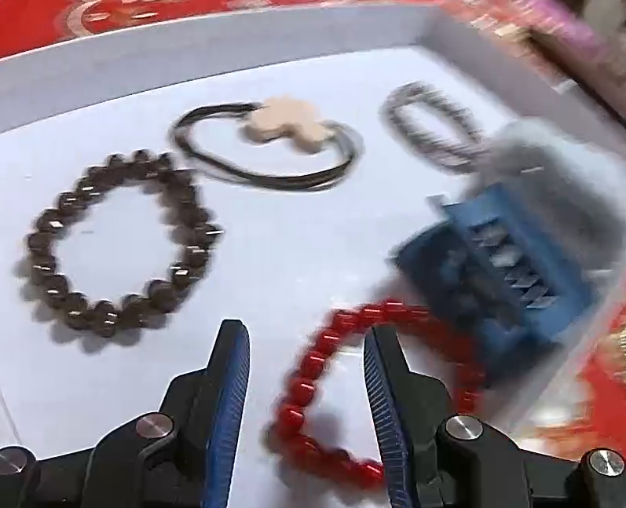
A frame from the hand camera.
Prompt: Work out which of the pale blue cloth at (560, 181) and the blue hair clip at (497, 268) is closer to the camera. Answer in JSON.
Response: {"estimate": "blue hair clip"}

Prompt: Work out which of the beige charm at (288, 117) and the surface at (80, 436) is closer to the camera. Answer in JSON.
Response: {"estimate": "surface at (80, 436)"}

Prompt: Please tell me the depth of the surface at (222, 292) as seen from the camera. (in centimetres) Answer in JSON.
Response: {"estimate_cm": 15.4}

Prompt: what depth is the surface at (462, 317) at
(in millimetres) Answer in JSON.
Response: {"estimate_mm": 155}

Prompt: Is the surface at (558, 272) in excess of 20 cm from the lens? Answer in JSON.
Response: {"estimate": false}

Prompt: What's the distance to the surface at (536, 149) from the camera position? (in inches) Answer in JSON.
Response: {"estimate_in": 6.8}

